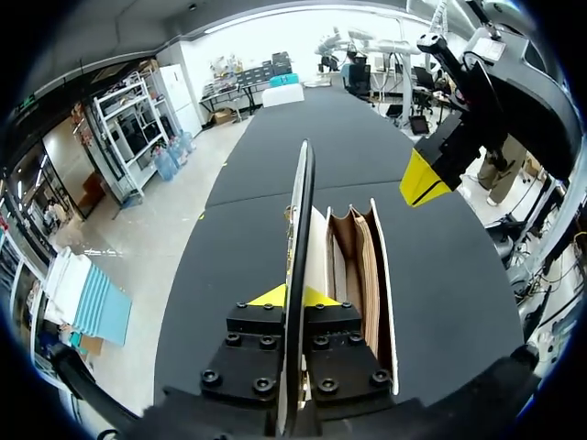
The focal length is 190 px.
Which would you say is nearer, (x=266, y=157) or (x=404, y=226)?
(x=404, y=226)

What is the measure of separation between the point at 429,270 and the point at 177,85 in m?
5.242

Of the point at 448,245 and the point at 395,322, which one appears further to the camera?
the point at 448,245

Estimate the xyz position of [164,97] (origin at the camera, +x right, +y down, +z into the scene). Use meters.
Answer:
(-2.795, -2.623, 2.917)

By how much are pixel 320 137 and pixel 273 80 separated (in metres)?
1.668

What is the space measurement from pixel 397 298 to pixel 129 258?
239.7 cm

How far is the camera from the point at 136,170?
2492mm

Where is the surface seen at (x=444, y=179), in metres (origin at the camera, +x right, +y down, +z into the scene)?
(0.114, -0.029, 0.112)

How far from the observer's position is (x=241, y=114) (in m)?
4.457

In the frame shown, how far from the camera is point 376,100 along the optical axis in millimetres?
3884

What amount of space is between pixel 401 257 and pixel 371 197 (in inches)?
6.42

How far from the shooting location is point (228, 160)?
0.690 metres

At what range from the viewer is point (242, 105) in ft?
14.393

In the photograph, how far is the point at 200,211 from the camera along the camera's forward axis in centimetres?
185.6

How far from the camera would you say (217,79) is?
396.8cm

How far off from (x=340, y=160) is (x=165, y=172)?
3.016 meters

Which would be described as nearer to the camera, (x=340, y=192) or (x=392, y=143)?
(x=340, y=192)

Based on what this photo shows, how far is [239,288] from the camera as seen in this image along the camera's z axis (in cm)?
31.8

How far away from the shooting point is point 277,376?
0.162 ft

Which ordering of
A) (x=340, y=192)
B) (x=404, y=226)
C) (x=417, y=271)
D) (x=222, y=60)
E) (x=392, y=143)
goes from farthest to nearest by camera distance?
(x=222, y=60)
(x=392, y=143)
(x=340, y=192)
(x=404, y=226)
(x=417, y=271)

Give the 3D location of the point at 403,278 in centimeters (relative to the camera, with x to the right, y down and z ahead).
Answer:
(18.2, 9.9, 27.3)

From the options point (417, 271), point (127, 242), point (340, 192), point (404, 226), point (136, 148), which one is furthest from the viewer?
point (136, 148)

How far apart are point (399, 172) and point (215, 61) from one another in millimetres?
5721
